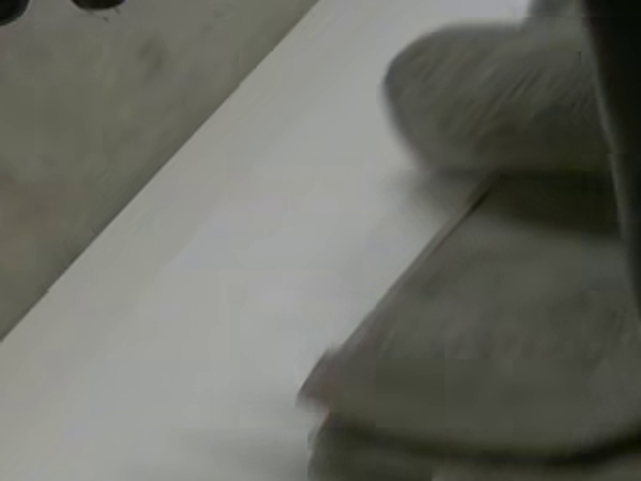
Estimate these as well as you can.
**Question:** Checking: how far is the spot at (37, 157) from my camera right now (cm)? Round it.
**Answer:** 62 centimeters from the camera.

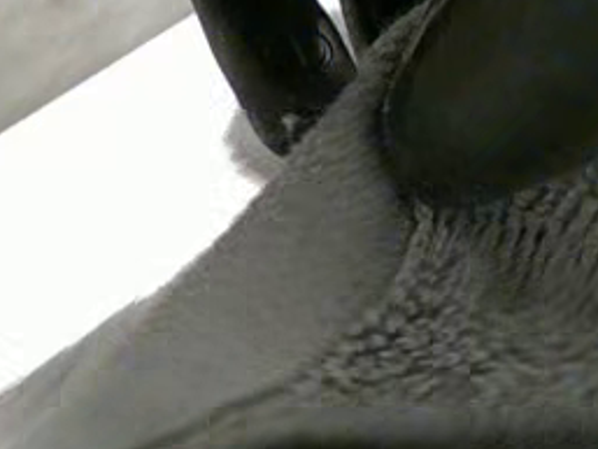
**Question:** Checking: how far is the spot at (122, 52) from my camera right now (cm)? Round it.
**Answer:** 73 centimeters from the camera.

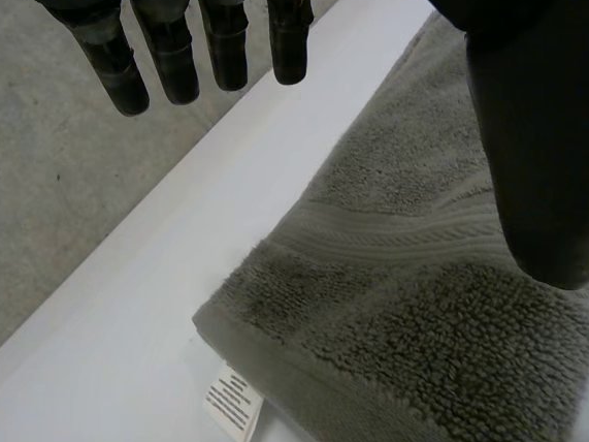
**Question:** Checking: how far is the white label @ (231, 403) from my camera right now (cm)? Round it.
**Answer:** 19 centimeters from the camera.

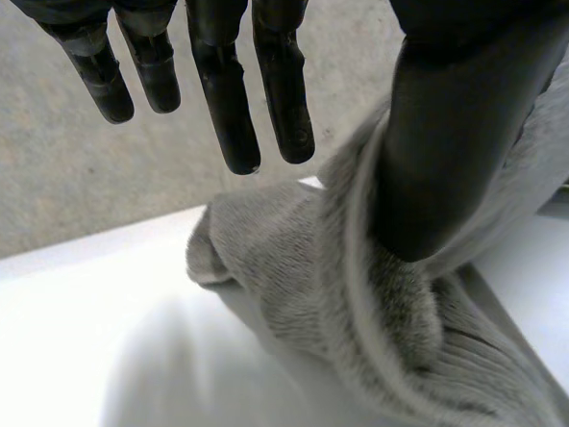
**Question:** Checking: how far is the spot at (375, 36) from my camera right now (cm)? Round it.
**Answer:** 73 centimeters from the camera.

